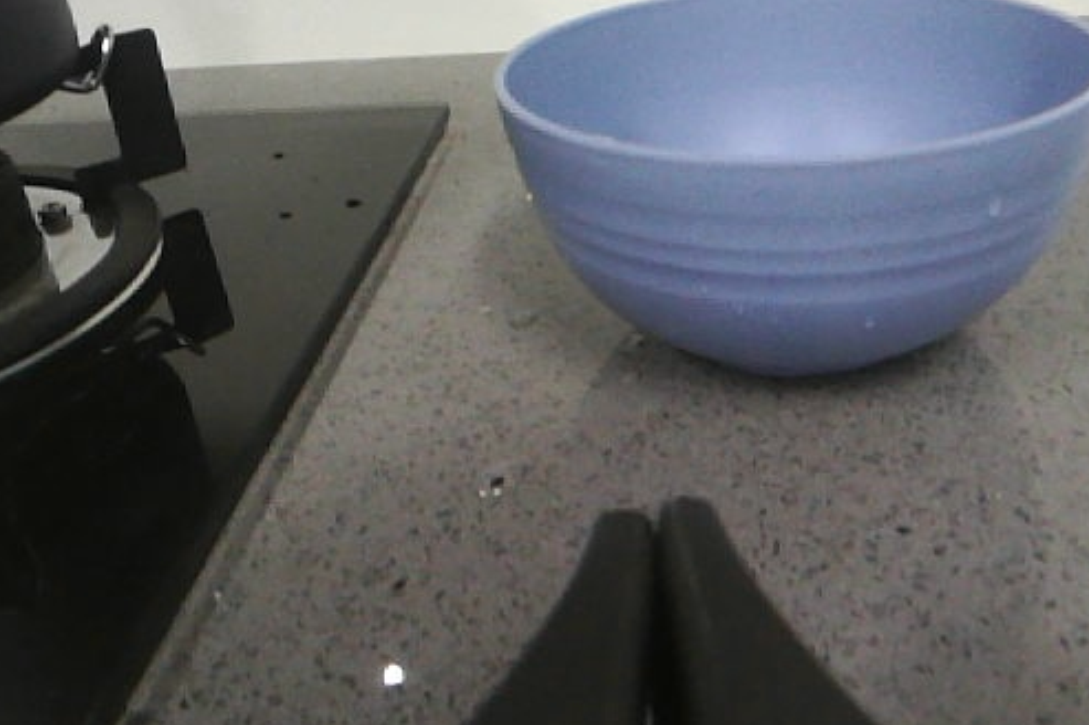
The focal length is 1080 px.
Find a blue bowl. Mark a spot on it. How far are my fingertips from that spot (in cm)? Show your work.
Where the fingertips would meet: pixel (668, 584), depth ≈ 11.7 cm
Blue bowl: pixel (807, 171), depth ≈ 20.2 cm
Ahead = object depth − fingertip depth = 20.2 − 11.7 = 8.5 cm
Right of the fingertips ≈ 2.6 cm
Down from the fingertips ≈ -5.4 cm
Straight-line distance = √(ahead² + right² + down²) = √(8.5² + 2.6² + (-5.4)²) = 10.4 cm
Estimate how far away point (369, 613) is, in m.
0.208
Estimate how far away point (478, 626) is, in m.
0.203
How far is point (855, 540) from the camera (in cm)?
21.9
